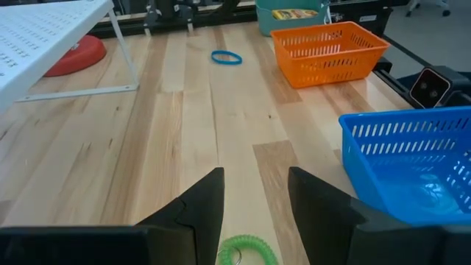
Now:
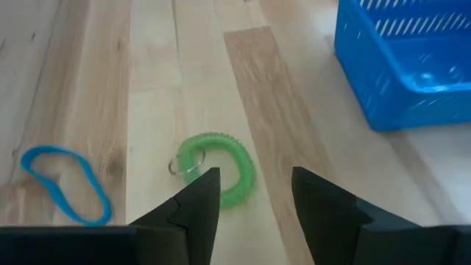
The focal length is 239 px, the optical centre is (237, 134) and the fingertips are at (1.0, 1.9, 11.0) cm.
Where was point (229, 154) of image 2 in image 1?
[260, 256]
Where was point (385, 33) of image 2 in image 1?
[370, 153]
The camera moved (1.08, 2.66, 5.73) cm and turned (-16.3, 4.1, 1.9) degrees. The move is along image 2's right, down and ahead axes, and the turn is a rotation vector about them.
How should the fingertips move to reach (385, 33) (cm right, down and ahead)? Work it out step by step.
Same point in image 1: (370, 153)
Lens distortion: small
Corrected for the turn = (370, 153) rotated by (16.3, -4.1, -1.9) degrees = (350, 81)
Disparity in y = 81 - 33 = 48 px
Pixels from centre = 81 - 134 = -53 px
Depth = (focal length * move down - pixels from centre * move ahead) / disparity = (239 * 2.66 - (-53) * 5.73) / 48 = (635.74 - (-303.69)) / 48 = 939.43 / 48 = 19.6 cm
Right of the camera: about 12.3 cm
Down from the camera: about -8.4 cm
Offset = (right, down, depth) - fingertips = (12.3, -8.4, 19.6) - (1.0, 1.9, 11.0) = (11.3, -10.3, 8.6) cm
Between the fingers? no
